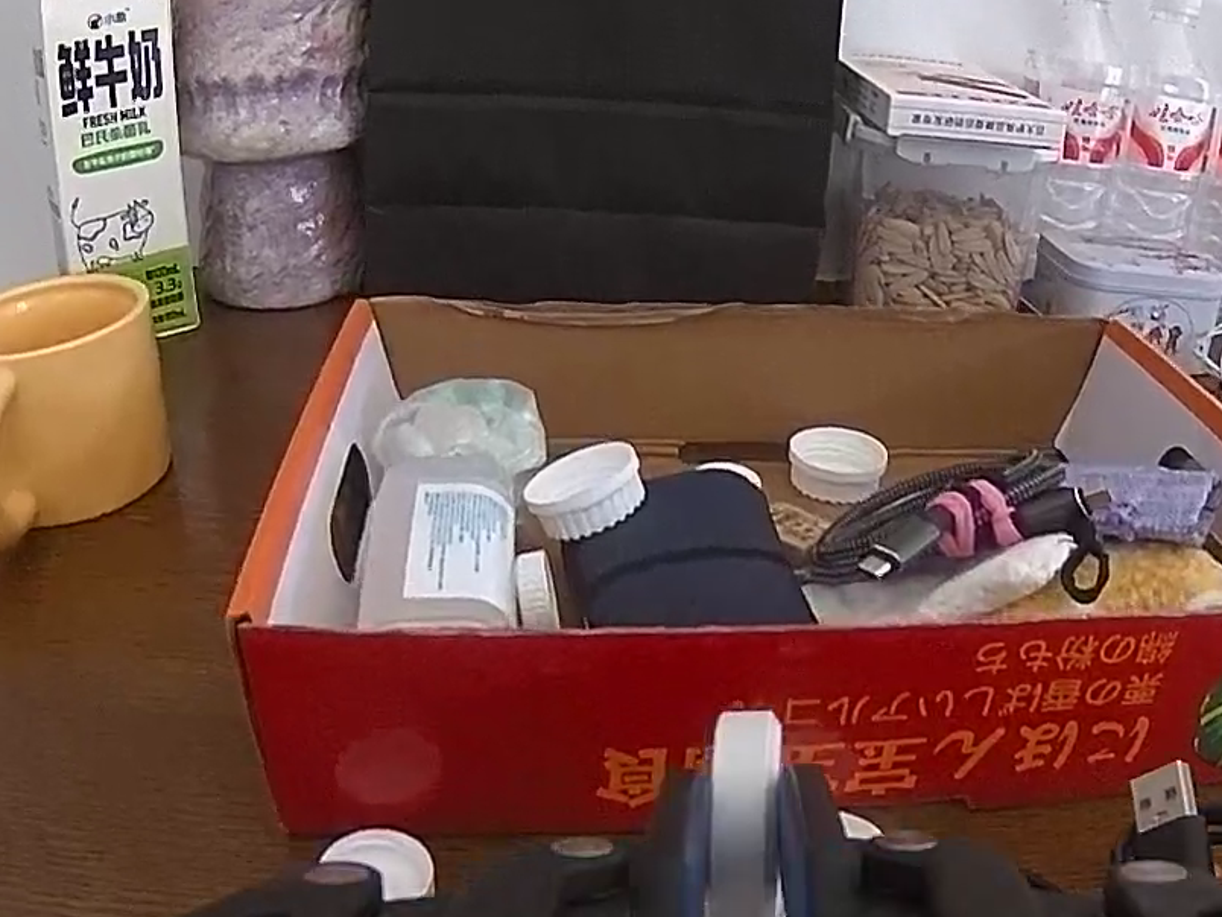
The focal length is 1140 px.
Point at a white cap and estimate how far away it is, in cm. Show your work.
Position in the image: (839, 463)
Endpoints: (791, 466), (886, 466)
Span in the image = 886 - 791 = 95 px
Real span ~ 4.0 cm
Depth = focal length * real span / span in the image = 1140 * 4.0 / 95 = 48.0 cm
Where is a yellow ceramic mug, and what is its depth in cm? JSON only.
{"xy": [53, 435], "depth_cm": 38.3}
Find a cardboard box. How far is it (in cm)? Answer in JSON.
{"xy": [417, 730], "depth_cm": 26.6}
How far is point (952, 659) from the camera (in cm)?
27.9
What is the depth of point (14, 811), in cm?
27.2
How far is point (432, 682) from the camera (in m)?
0.26
